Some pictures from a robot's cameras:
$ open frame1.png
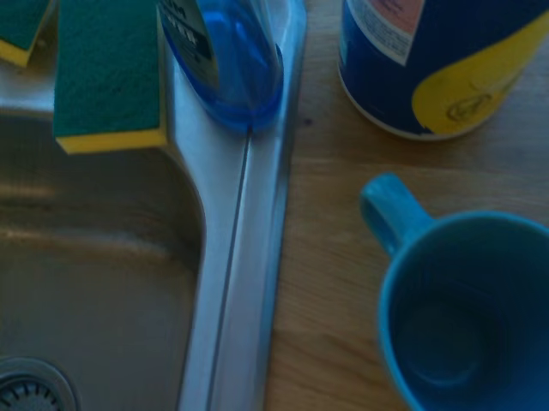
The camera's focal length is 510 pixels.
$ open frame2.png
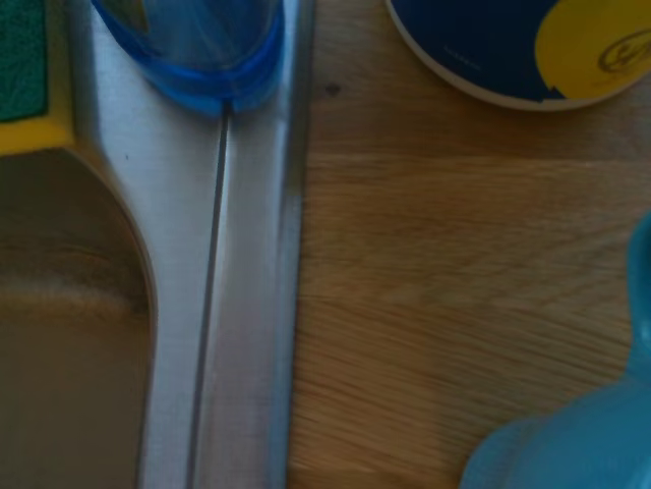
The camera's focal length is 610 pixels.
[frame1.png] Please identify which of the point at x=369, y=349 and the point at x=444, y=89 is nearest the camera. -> point at x=444, y=89
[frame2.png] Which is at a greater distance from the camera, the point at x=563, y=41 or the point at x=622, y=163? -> point at x=622, y=163
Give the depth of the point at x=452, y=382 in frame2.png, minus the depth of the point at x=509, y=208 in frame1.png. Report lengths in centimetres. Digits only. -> -9.3
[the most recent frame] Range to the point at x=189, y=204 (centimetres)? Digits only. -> 18.7
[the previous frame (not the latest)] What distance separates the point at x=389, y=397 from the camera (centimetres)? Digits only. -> 25.0
